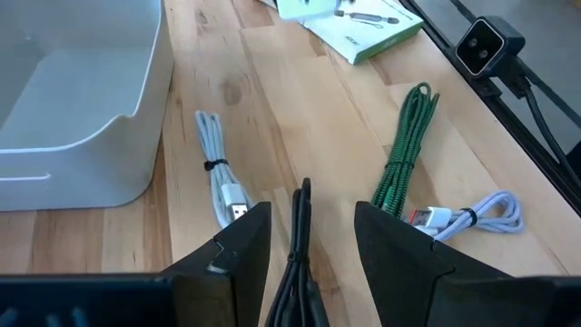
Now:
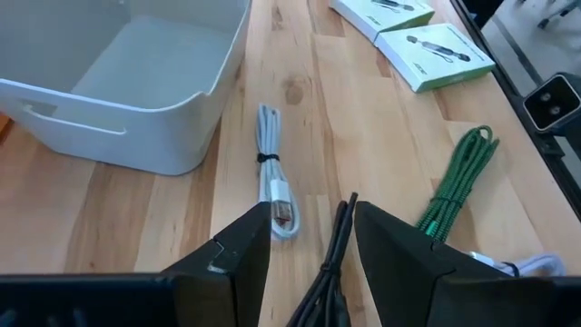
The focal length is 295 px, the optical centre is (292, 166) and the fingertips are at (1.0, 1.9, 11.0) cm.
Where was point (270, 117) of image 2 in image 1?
[209, 123]
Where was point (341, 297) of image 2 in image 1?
[313, 283]
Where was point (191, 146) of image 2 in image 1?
[133, 172]
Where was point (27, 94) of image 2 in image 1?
out of view
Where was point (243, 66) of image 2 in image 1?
[176, 77]
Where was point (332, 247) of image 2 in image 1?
[295, 237]
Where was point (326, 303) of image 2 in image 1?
[299, 293]
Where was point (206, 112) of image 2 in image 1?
[135, 133]
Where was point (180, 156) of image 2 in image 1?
[123, 184]
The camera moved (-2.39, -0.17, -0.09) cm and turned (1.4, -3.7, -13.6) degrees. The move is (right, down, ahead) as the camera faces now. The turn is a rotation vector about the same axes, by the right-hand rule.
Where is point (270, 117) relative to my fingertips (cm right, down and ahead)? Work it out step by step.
In image 1: (209, 123)
Lens distortion: small
Without the rotation = (209, 123) rotated by (-1.4, 3.7, 13.6) degrees = (241, 115)
Parallax in x = 241 − 270 = -29 px
Pixels from centre = 241 − 292 = -51 px
Depth = (focal length × move right − pixels from centre × move ahead) / parallax = (295 × (-2.39) − (-51) × (-0.09)) / (-29) = (-705.05 − 4.59) / (-29) = -709.64 / (-29) = 24.5 cm
Right of the camera = (x − centre x) × depth / focal length = (270 − 292) × 24.5 / 295 = -1.8 cm
Down from the camera = (y − centre y) × depth / focal length = (117 − 166) × 24.5 / 295 = -4.1 cm
Offset = (right, down, depth) − fingertips = (-1.8, -4.1, 24.5) − (1.0, 1.9, 11.0) = (-2.8, -6.0, 13.5) cm
Would closing now pinch that exact spot? no
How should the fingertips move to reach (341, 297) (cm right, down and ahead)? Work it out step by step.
In image 1: (313, 283)
Lens distortion: small
Without the rotation = (313, 283) rotated by (-1.4, 3.7, 13.6) degrees = (303, 296)
Parallax in x = 303 − 341 = -38 px
Pixels from centre = 303 − 292 = 11 px
Depth = (focal length × move right − pixels from centre × move ahead) / parallax = (295 × (-2.39) − 11 × (-0.09)) / (-38) = (-705.05 − (-0.99)) / (-38) = -704.06 / (-38) = 18.5 cm
Right of the camera = (x − centre x) × depth / focal length = (341 − 292) × 18.5 / 295 = 3.1 cm
Down from the camera = (y − centre y) × depth / focal length = (297 − 166) × 18.5 / 295 = 8.2 cm
Offset = (right, down, depth) − fingertips = (3.1, 8.2, 18.5) − (1.0, 1.9, 11.0) = (2.1, 6.3, 7.5) cm
Would closing now pinch that exact spot? no
